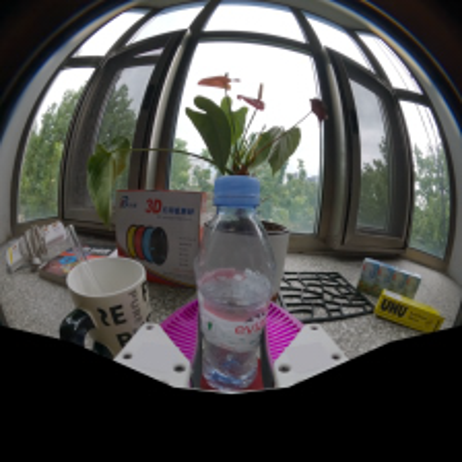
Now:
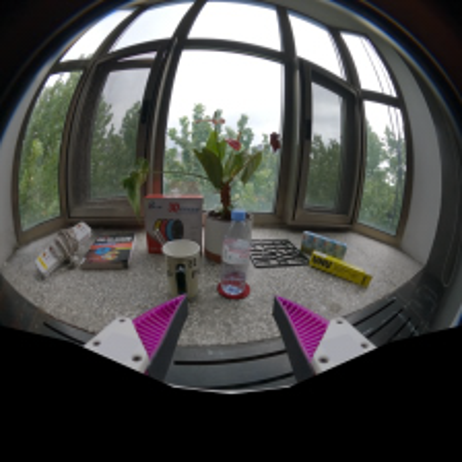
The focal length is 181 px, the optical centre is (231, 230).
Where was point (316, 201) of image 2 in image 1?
[366, 220]
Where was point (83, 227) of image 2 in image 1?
[58, 228]
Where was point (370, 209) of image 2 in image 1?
[420, 230]
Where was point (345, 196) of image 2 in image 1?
[397, 215]
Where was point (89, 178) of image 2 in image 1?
hidden
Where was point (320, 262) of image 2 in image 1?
[392, 309]
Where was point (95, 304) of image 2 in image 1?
[26, 320]
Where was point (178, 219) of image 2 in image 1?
[160, 227]
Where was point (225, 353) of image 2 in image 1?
out of view
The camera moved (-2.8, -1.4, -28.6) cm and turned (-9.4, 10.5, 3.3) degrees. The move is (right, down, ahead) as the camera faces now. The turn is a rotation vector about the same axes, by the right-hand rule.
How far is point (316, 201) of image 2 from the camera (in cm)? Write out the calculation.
In image 1: (366, 220)
Lens distortion: too large to triangulate
Estimated depth ≈ 106.2 cm
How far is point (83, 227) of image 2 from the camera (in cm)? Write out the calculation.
In image 1: (58, 228)
Lens distortion: too large to triangulate
Estimated depth ≈ 53.7 cm
